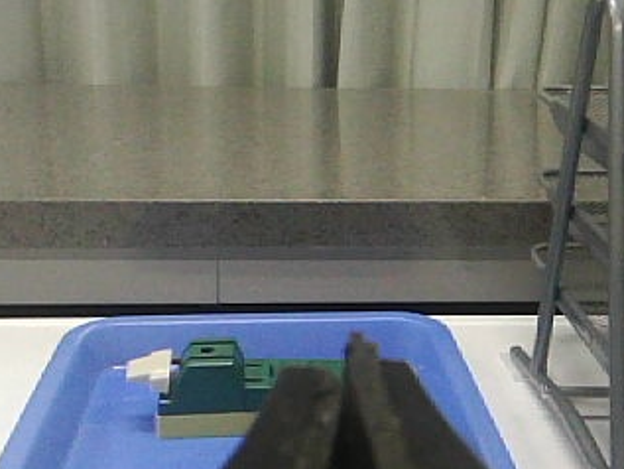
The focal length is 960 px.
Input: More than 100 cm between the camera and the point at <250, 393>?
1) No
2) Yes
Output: 1
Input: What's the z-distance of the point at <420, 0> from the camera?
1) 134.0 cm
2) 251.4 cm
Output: 1
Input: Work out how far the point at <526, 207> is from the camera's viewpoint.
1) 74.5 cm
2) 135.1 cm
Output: 1
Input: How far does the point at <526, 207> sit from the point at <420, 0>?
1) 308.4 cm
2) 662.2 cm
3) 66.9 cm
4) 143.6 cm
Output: 3
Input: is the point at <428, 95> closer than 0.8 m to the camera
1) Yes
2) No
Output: 2
